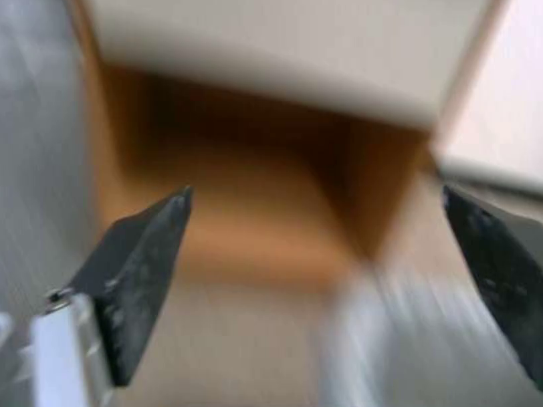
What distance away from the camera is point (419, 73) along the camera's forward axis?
334 mm

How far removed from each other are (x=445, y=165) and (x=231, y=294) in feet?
2.24

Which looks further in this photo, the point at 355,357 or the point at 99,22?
the point at 355,357

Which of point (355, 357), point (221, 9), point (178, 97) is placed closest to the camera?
point (221, 9)

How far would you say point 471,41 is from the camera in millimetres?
316

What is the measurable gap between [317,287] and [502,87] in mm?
618

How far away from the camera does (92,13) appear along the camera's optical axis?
28.9 centimetres

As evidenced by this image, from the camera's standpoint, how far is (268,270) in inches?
19.59

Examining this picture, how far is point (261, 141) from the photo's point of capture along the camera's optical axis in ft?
1.99

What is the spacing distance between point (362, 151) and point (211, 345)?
1.061 feet

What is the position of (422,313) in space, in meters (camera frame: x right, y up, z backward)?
(0.266, -0.144, -0.566)

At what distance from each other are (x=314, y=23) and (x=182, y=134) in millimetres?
320

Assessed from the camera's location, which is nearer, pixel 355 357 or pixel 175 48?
pixel 175 48

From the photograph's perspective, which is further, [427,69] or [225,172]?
[225,172]

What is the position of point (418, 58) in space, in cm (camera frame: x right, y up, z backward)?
(15.1, 11.1, -32.5)

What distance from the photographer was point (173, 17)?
0.29m

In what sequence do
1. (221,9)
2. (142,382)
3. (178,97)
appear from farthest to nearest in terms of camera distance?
(178,97)
(142,382)
(221,9)

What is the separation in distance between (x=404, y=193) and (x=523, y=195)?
795mm

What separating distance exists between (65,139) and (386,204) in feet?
1.76

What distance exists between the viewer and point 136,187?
45.9 cm

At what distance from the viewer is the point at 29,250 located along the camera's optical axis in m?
0.45

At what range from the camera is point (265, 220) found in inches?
19.25

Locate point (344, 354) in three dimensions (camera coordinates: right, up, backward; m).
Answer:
(0.106, -0.164, -0.477)
